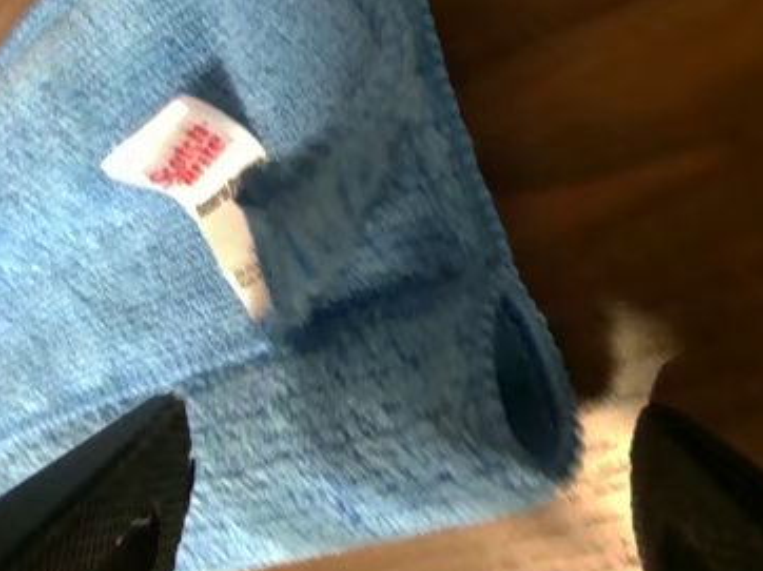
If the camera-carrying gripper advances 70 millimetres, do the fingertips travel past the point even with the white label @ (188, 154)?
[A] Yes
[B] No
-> A
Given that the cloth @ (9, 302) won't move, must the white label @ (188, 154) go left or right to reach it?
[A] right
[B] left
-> B
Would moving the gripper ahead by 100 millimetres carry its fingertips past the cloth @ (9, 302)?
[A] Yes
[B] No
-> A
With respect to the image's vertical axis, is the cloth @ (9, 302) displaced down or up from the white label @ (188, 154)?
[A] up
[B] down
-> B
